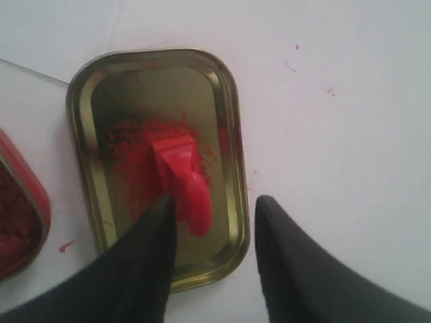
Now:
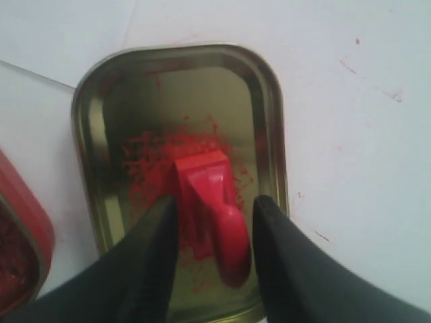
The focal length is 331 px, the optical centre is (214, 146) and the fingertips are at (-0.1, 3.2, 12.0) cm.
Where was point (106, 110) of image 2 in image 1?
[93, 102]
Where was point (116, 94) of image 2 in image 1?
[102, 88]
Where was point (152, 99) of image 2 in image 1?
[132, 93]
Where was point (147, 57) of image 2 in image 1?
[128, 58]
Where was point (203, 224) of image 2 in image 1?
[176, 193]
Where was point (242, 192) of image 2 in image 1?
[209, 169]
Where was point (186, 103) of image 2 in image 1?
[160, 96]
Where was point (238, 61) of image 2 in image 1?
[201, 63]
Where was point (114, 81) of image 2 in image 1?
[100, 77]
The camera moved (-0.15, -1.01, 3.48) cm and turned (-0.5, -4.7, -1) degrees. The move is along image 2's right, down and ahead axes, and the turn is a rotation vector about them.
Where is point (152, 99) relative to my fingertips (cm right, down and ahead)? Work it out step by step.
Same point in image 1: (132, 93)
Lens distortion: small
Corrected for the turn = (132, 93) rotated by (0.5, 4.7, 1) degrees = (161, 90)
Disparity in x = 161 - 152 = 9 px, too small to triangulate
Depth: about 13.5 cm
Right of the camera = (x - centre x) * depth / focal length = (152 - 214) * 13.5 / 331 = -2.5 cm
Down from the camera = (y - centre y) * depth / focal length = (99 - 146) * 13.5 / 331 = -1.9 cm
From the fingertips = (right, down, depth) - fingertips = (-2.5, -1.9, 13.5) - (-0.1, 3.2, 12.0) = (-2.4, -5.1, 1.5) cm
Would closing now pinch that exact spot? no
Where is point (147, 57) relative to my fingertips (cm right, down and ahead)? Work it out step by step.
Same point in image 1: (128, 58)
Lens distortion: small
Corrected for the turn = (128, 58) rotated by (0.5, 4.7, 1) degrees = (158, 55)
Disparity in x = 158 - 147 = 11 px
Pixels from centre = 158 - 214 = -56 px
Depth = (focal length * move right - pixels from centre * move ahead) / disparity = (331 * (-0.15) - (-56) * 3.48) / 11 = (-49.65 - (-194.88)) / 11 = 145.23 / 11 = 13.2 cm
Right of the camera = (x - centre x) * depth / focal length = (147 - 214) * 13.2 / 331 = -2.7 cm
Down from the camera = (y - centre y) * depth / focal length = (57 - 146) * 13.2 / 331 = -3.5 cm
From the fingertips = (right, down, depth) - fingertips = (-2.7, -3.5, 13.2) - (-0.1, 3.2, 12.0) = (-2.6, -6.7, 1.2) cm
Would closing now pinch that exact spot? no
